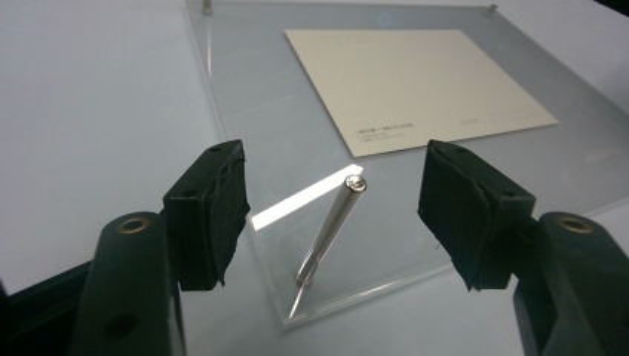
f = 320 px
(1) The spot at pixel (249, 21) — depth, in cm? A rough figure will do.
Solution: 29
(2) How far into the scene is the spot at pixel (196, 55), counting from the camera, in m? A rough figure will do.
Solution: 0.25
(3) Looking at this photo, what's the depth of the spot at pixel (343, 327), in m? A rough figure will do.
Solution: 0.15
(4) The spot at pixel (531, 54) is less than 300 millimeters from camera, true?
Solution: No.
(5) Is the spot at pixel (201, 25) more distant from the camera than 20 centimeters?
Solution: Yes.
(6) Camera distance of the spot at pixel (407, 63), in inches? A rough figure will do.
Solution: 12
